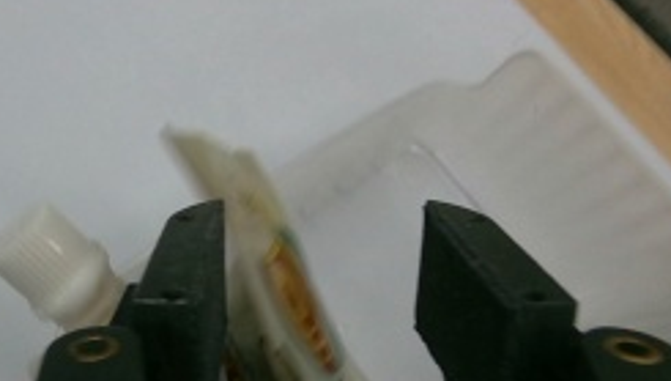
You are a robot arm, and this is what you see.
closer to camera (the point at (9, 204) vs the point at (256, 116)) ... the point at (9, 204)
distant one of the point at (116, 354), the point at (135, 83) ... the point at (135, 83)
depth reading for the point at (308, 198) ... 12.1 inches
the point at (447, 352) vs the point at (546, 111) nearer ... the point at (447, 352)
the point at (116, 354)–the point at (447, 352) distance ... 2.0 inches
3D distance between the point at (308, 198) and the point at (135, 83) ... 4.4 inches
